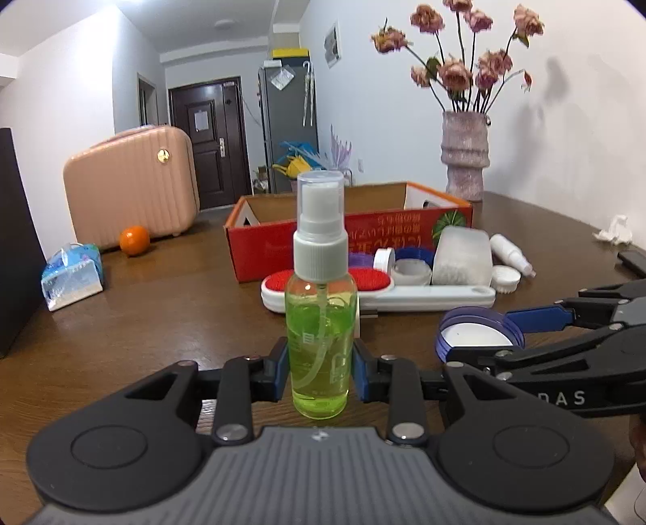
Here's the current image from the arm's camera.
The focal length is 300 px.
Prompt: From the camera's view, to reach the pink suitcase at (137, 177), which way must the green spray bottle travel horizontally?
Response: left

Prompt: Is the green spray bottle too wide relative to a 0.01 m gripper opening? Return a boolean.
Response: true

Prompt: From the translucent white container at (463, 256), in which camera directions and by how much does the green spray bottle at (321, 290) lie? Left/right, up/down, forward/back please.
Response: left by 0.15 m / down by 0.02 m / back by 0.18 m

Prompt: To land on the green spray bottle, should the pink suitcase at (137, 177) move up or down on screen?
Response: down

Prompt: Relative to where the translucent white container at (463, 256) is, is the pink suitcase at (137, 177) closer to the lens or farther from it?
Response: farther

